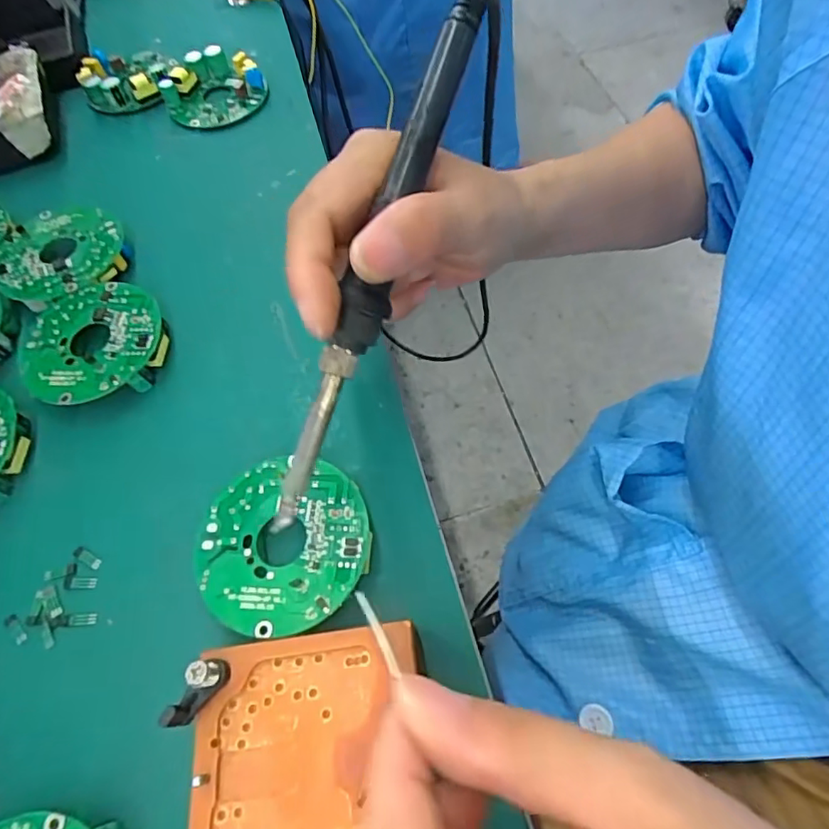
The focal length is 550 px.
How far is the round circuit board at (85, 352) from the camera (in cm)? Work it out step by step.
Opposite edges: (18, 344), (170, 344)
Actual size ≈ 7.1 cm
Size in pixels = 170 - 18 = 152 px
Depth = focal length × actual size / size in pixels = 550 × 7.1 / 152 = 25.7 cm
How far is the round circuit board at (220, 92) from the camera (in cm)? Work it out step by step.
Opposite edges: (158, 89), (269, 89)
Actual size ≈ 7.3 cm
Size in pixels = 269 - 158 = 111 px
Depth = focal length × actual size / size in pixels = 550 × 7.3 / 111 = 36.2 cm
